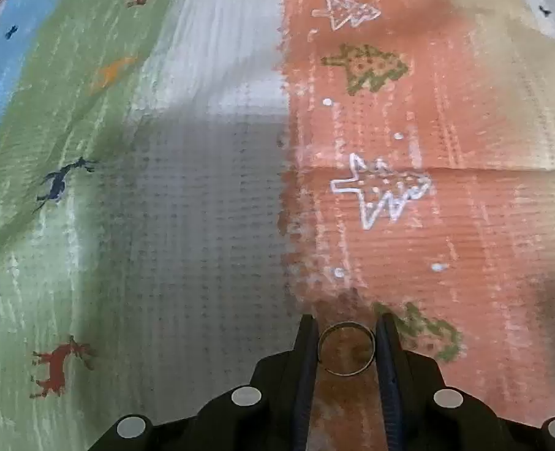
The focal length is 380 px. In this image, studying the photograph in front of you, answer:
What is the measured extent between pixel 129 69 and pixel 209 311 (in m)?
0.144

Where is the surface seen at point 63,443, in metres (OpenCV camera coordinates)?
(-0.091, 0.085, 0.116)

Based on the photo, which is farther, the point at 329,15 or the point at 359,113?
the point at 329,15

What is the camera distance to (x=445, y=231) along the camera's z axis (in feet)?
0.483

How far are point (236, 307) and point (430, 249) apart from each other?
3.18 inches

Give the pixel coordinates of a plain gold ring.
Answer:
(345, 350)

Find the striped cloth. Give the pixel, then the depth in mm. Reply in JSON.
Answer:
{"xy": [193, 198], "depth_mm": 156}

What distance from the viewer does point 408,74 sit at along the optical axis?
18.0 cm

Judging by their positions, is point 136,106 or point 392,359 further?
point 136,106

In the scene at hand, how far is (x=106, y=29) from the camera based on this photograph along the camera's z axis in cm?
21.1

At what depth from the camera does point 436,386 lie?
0.261 ft

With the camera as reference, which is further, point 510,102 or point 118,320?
point 510,102

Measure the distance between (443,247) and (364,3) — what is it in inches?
6.66

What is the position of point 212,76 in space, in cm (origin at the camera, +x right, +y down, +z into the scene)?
(-3.5, -7.5, 18.1)

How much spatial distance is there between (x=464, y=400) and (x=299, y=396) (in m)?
0.038

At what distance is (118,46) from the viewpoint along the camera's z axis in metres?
0.201

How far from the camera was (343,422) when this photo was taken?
12.1cm

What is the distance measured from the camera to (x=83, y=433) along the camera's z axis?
118 mm

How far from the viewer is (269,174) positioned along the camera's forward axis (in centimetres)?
15.9
